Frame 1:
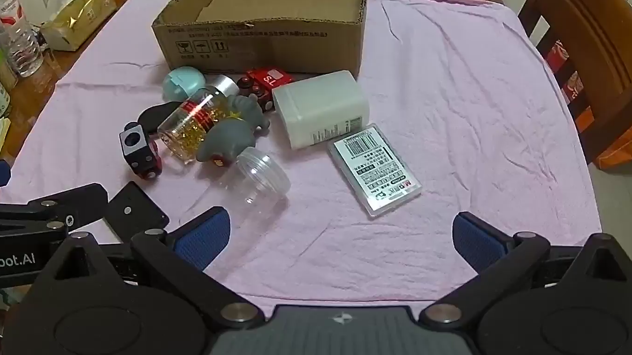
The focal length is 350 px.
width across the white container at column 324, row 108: 8.3 centimeters
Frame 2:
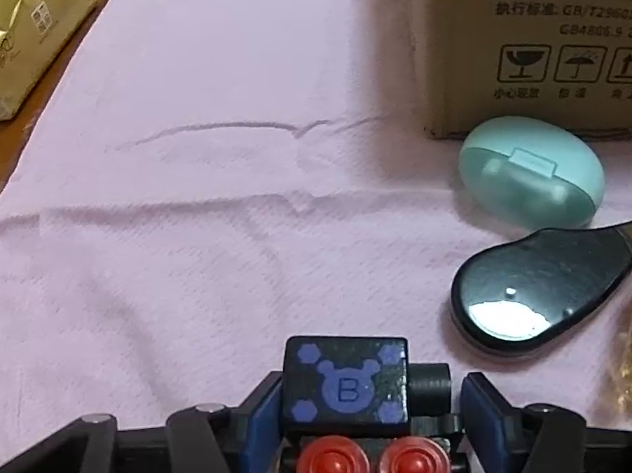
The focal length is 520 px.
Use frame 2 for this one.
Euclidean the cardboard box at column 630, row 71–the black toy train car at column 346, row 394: 16.9 centimeters
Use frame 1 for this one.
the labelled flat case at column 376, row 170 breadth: 5.3 centimeters
